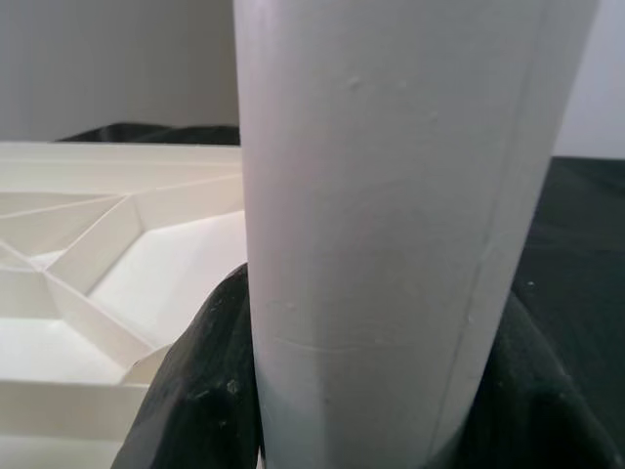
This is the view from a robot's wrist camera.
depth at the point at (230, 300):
7.0 cm
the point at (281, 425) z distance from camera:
6.2 cm
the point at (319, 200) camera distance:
5.1 cm
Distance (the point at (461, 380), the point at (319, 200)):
3.3 cm
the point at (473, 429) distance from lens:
6.1 cm
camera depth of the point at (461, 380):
5.7 cm
